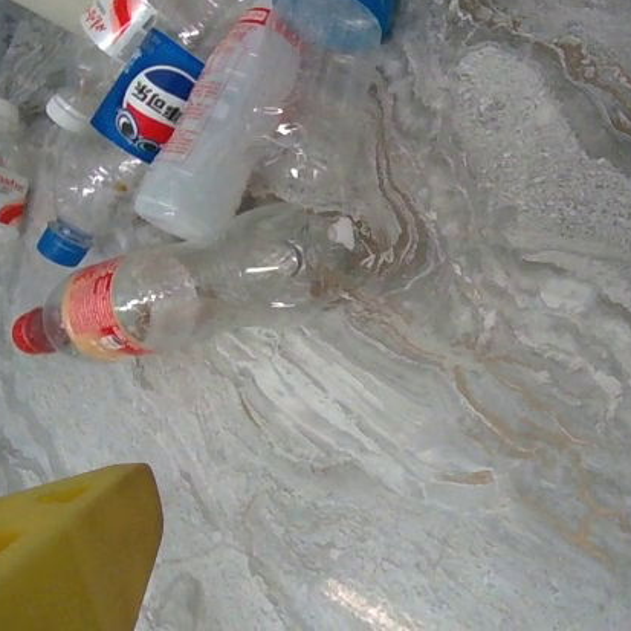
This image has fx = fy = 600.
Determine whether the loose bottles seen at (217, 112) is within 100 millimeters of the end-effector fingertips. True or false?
false
